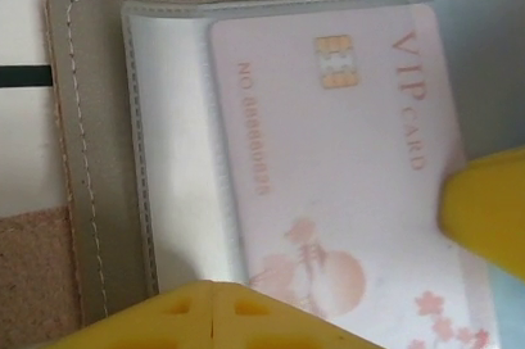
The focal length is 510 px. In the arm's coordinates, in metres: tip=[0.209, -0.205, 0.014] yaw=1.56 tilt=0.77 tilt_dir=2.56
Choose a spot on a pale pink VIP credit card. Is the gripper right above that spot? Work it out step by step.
Pale pink VIP credit card: pixel (340, 125)
Going straight down, the gripper lands at: (197, 301)
Offset right in the picture ~ 0.029 m
Offset up in the picture ~ 0.035 m
Picture right, in the arm's axes = (cos(yaw), sin(yaw)) = (cos(1.56), sin(1.56)) = (0.011, 1.000)
Picture up, in the arm's axes = (-sin(yaw), cos(yaw)) = (-1.000, 0.011)
Move = offset right * picture right + offset up * picture up = 0.029 * (0.011, 1.000) + 0.035 * (-1.000, 0.011) = (-0.035, 0.029) m
Target = tip + move = (0.209, -0.205) + (-0.035, 0.029) = (0.174, -0.176) m
Length of the move = sqrt((-0.035)**2 + 0.029**2) = 0.045 m
Lined up (within 0.02 m)? 0.045 >= 0.02, so no
